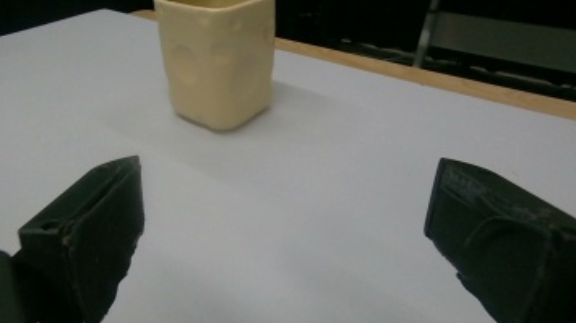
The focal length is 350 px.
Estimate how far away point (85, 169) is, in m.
0.29
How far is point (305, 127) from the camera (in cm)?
33.4
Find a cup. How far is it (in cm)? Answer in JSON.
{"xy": [218, 18], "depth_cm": 26.1}
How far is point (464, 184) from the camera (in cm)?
8.0
